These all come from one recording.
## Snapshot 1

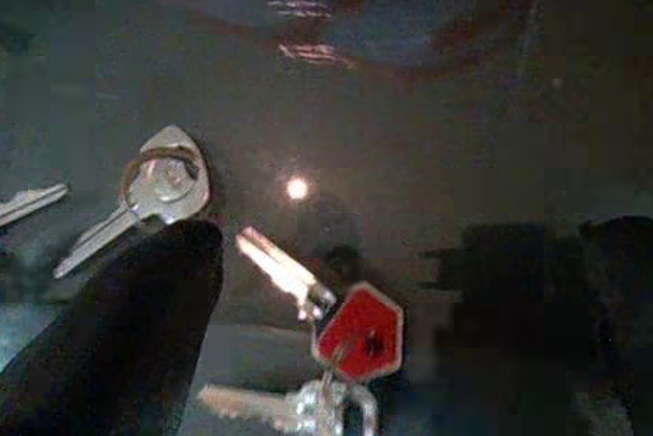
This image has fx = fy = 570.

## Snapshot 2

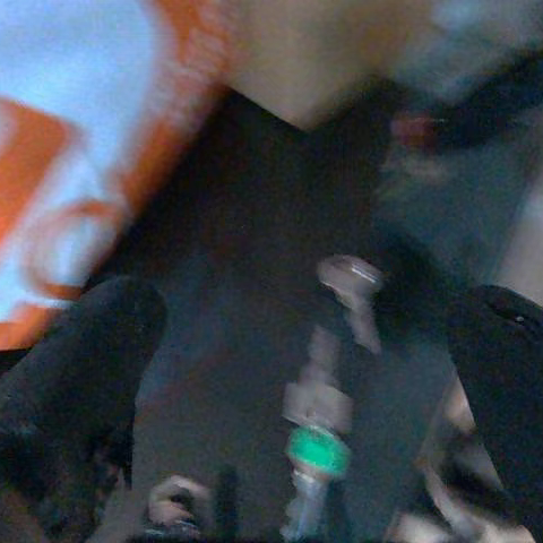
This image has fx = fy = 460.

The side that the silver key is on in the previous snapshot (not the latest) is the left.
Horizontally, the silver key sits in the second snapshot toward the right.
